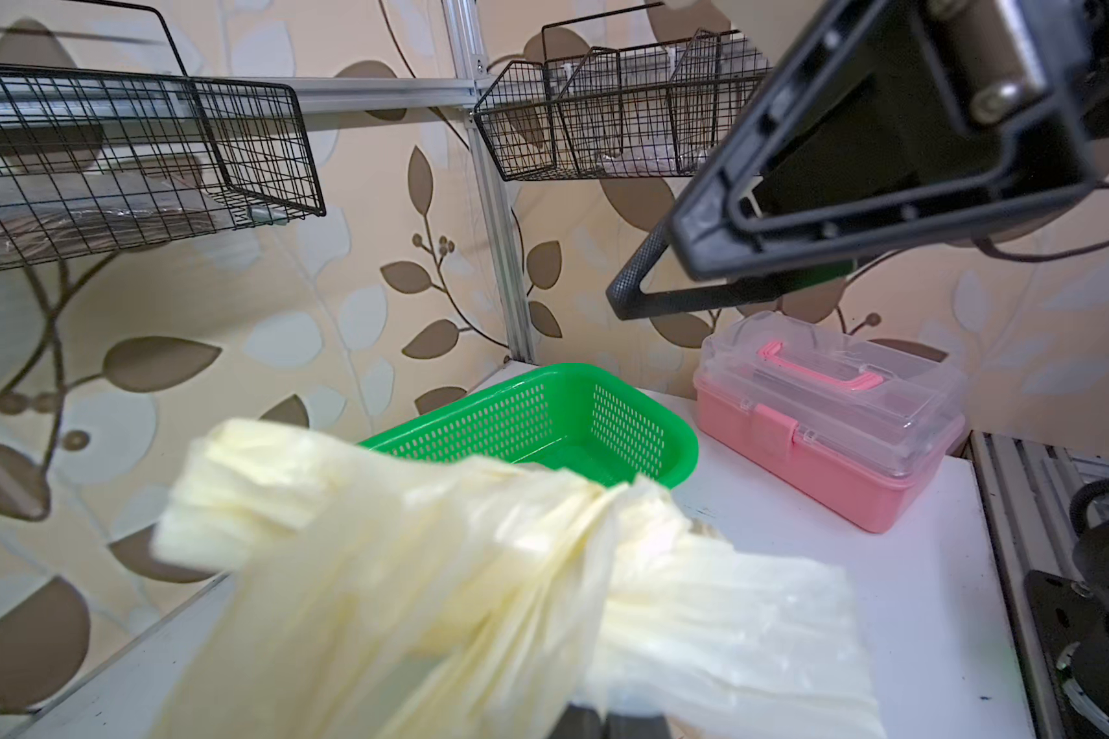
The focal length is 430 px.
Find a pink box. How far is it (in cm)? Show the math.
Pixel: (834, 409)
Opposite edges: (779, 476), (862, 339)
Size in pixels = sqrt((862 - 779)**2 + (476 - 339)**2) = 160 px
Physical size ~ 17.4 cm
Depth = focal length * physical size / size in pixels = 430 * 17.4 / 160 = 46.8 cm
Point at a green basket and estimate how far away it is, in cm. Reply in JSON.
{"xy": [562, 417], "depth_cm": 59.1}
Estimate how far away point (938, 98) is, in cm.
9.9
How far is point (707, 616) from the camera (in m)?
0.09
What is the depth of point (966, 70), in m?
0.10
